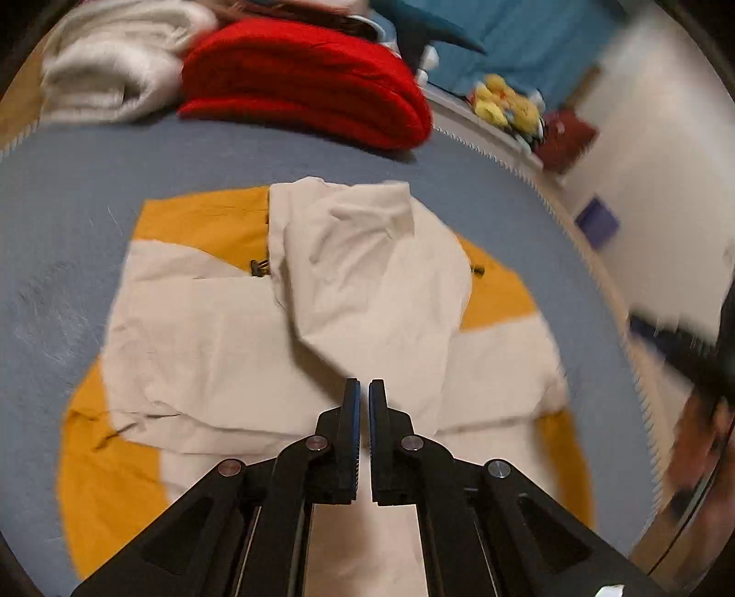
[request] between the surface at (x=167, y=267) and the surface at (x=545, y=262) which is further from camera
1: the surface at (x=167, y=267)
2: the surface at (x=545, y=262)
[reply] 2
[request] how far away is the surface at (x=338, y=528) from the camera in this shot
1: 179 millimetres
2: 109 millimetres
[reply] 1
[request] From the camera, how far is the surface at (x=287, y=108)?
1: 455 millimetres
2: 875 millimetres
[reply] 1
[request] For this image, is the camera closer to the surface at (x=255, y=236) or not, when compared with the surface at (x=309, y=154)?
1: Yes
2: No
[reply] 1
